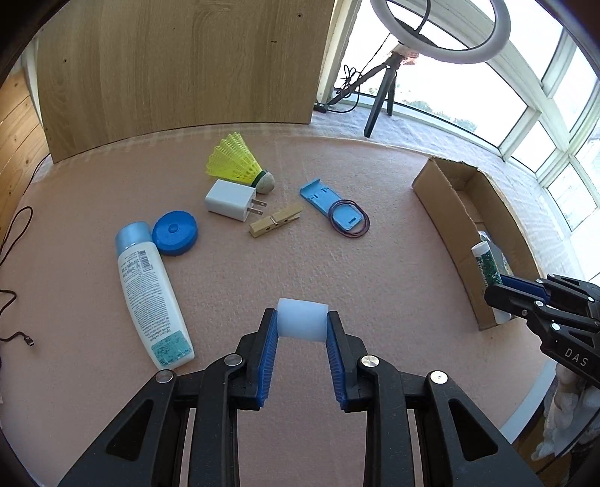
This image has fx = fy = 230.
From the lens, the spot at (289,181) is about 29 centimeters away.
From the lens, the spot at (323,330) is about 11 centimeters away.
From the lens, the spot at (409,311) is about 23 centimeters away.
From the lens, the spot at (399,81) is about 45 centimeters away.
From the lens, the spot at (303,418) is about 16 centimeters away.
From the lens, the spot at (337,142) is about 35 centimeters away.
